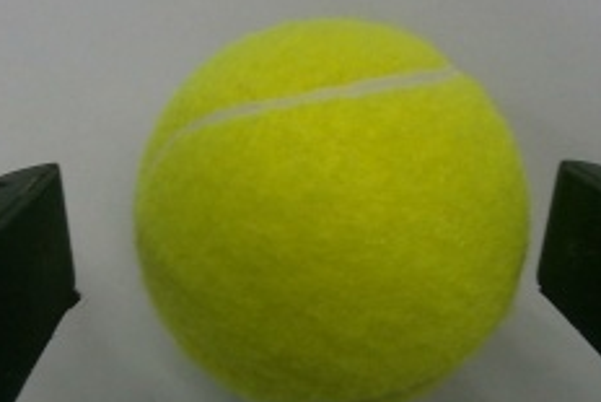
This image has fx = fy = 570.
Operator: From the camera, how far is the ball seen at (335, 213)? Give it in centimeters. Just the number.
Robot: 7.1
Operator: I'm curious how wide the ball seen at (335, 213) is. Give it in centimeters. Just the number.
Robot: 5.9
